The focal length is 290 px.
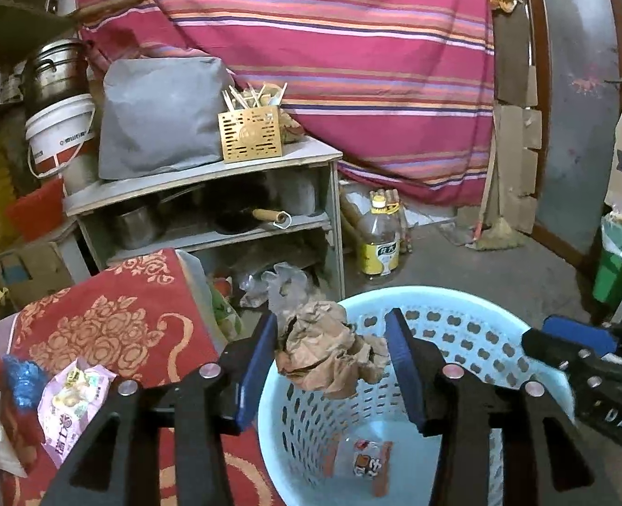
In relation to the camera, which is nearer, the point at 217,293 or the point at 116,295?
the point at 116,295

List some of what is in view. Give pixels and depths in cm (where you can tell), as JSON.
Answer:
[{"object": "striped curtain", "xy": [353, 67], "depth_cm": 88.4}, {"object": "crumpled brown paper ball", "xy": [326, 350], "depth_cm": 11.5}, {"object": "pink snack packet", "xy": [70, 392]}, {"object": "light blue perforated basket", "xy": [469, 327], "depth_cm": 25.8}, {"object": "red patterned cloth", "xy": [111, 318], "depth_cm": 29.4}, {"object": "blue wrapper", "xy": [20, 378]}]

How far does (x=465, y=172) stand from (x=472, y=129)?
23.0cm

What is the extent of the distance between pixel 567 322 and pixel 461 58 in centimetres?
131.9

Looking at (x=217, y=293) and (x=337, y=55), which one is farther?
(x=337, y=55)

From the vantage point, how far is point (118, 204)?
0.737 m

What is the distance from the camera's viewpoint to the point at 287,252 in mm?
1025

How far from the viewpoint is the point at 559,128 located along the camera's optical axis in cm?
90.1

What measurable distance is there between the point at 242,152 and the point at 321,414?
602mm

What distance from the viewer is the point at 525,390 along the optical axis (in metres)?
0.060

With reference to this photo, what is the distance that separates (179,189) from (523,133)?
63.79 inches

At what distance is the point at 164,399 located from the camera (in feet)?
0.229

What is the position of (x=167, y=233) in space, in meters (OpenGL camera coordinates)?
(-0.462, 0.060, -0.835)

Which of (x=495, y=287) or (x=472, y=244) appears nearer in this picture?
(x=495, y=287)

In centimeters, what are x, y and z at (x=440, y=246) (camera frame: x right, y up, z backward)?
(63.0, 3.0, -130.0)

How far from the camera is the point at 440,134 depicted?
1.100 m

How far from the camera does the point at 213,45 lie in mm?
759

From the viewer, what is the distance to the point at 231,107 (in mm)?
663
